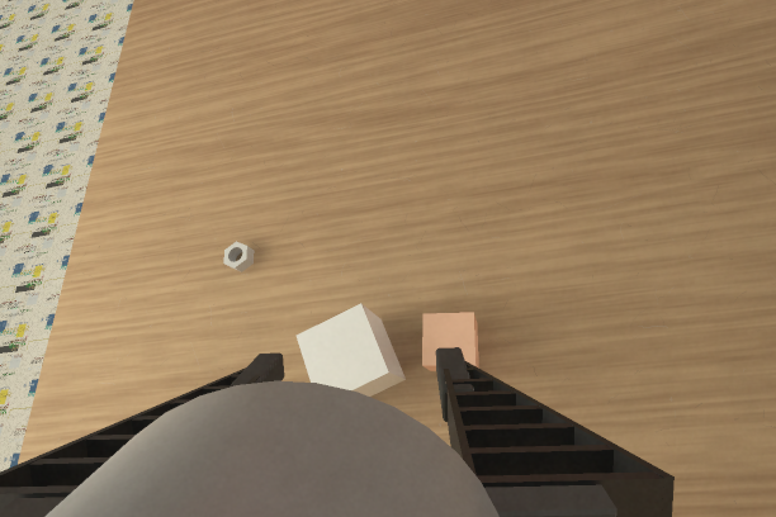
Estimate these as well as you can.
What planar nudge makes the fingers point straight at the nut @ (235, 252) (centimetres)? Tell me briefly.

It needs 12.2 centimeters to the left and 0.6 centimeters up.

How far sideways, vertically and forward or back is pixel (457, 52) from the tool tip (centimetres)? Reply in plain English.

Looks like 5.5 centimeters to the right, 17.1 centimeters up and 25.5 centimeters forward.

How far ahead of the fingertips, along the gripper's axis, is the cube @ (449, 336) (centimetres)? Tell me briefly.

10.7 centimeters ahead.

How far are the gripper fingertips from the cube @ (351, 352) (centimetres)? Tell me briefly.

Approximately 10.8 centimeters.

